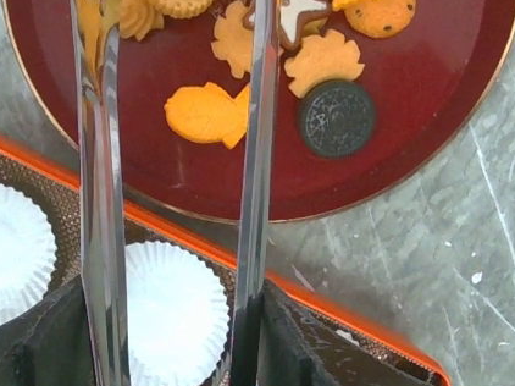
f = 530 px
- Which side of the photo is the dark round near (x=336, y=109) on, right or left?
- right
- Would pulling the dark round to the left bring it closer to the centre of the photo?
- yes
- To retreat from the dark red plate near (x=432, y=66), should a gripper at the image's centre head right or left in the picture?
- left
- Which border of the image, right or left, is nearer to the dark red plate near (x=432, y=66)?
- right
